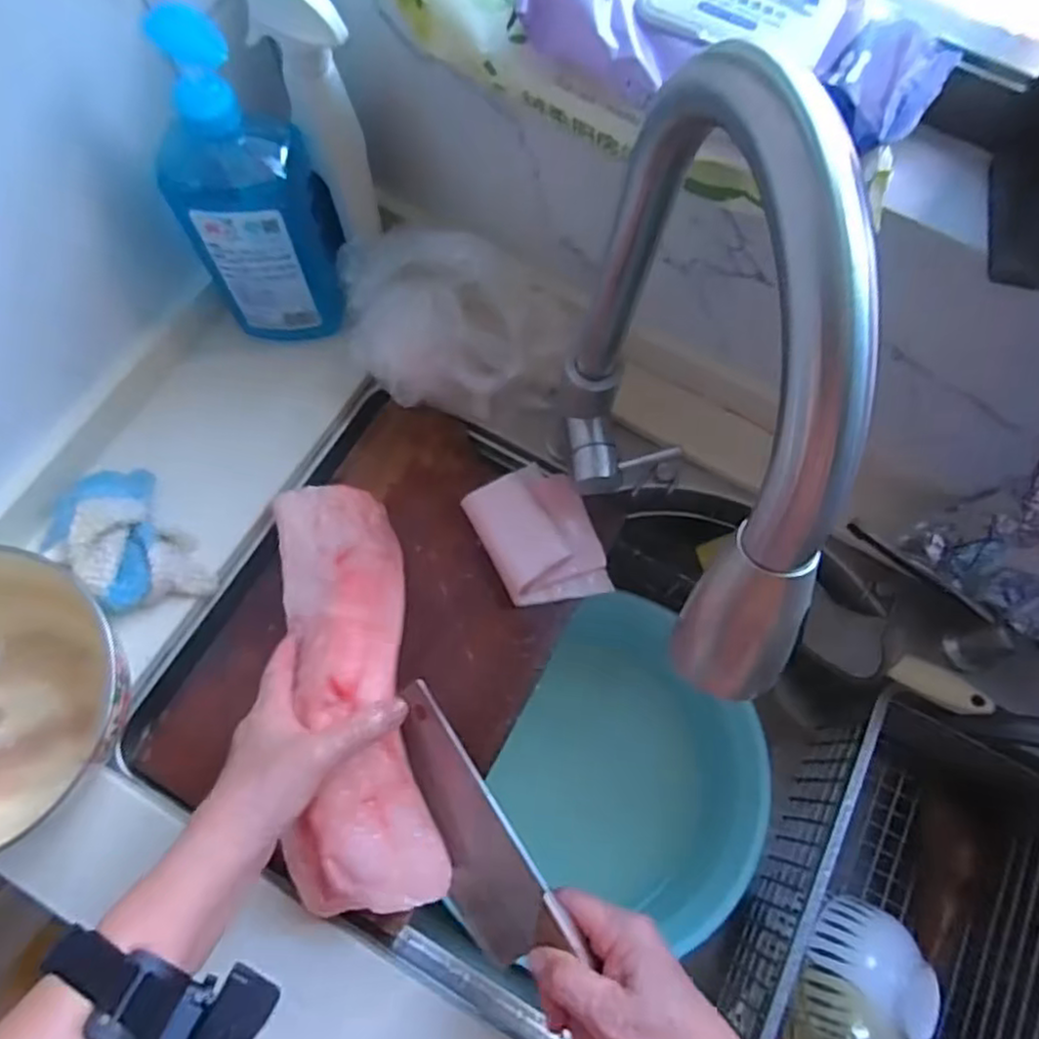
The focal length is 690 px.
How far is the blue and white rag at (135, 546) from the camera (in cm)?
53.9
